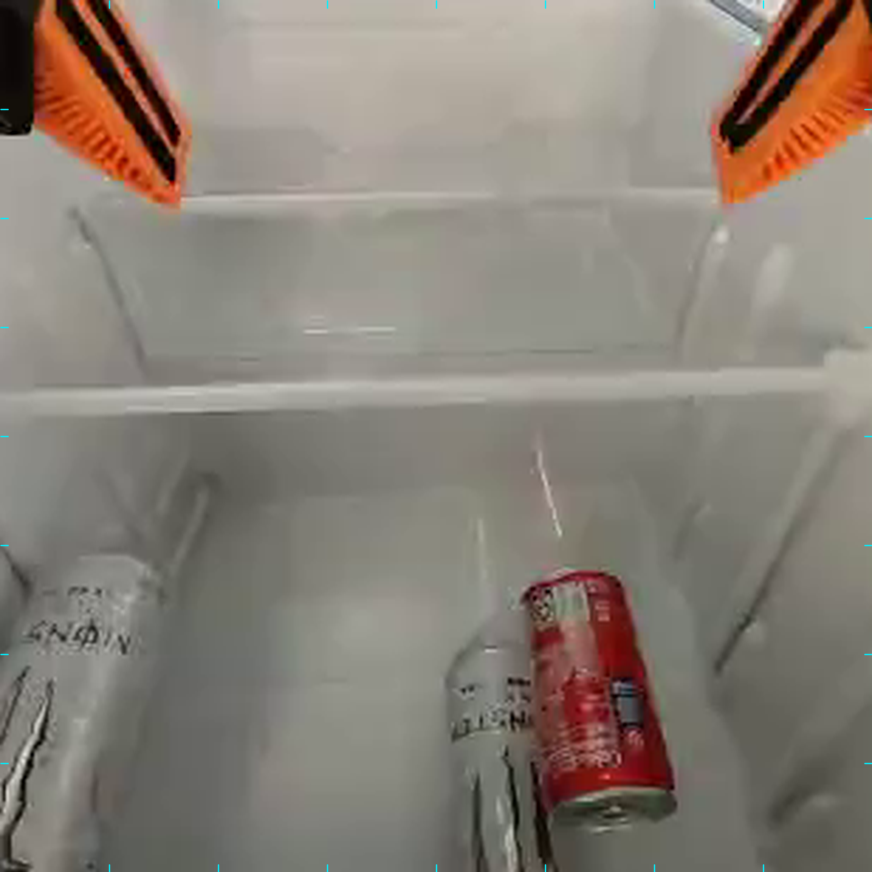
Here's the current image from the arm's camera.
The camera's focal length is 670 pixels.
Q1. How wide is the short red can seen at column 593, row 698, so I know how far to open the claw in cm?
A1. approximately 5.5 centimeters

